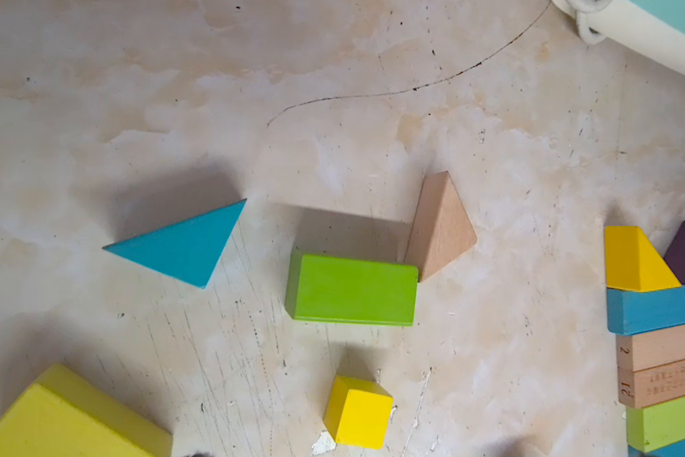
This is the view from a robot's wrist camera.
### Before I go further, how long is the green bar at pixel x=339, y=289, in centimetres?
6.2 cm

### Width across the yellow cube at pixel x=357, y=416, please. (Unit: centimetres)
3.2 cm

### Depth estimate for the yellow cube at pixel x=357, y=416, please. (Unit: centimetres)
22.0 cm

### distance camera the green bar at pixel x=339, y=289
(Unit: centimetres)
21.2 cm

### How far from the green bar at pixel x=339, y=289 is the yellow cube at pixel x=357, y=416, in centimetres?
6.0 cm

